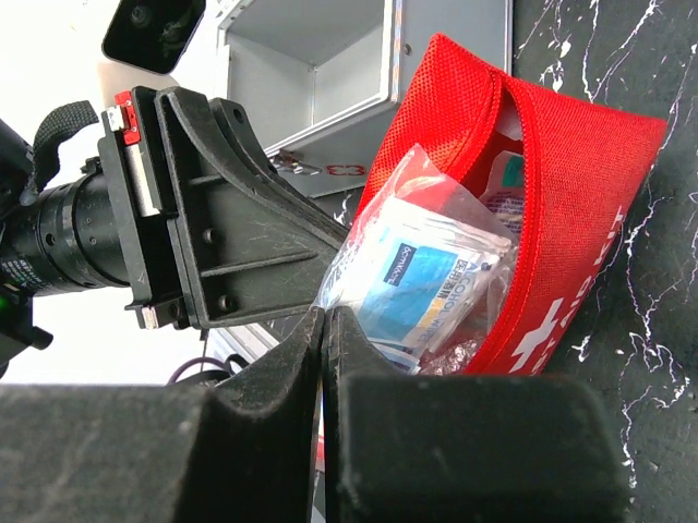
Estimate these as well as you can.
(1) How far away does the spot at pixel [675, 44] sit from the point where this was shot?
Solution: ~0.220 meters.
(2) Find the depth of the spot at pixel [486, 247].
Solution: ~0.134 meters.
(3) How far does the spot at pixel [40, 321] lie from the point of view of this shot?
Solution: ~0.549 meters.
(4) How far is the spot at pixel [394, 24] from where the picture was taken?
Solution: ~0.220 meters.
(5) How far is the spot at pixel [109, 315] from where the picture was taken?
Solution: ~0.601 meters.
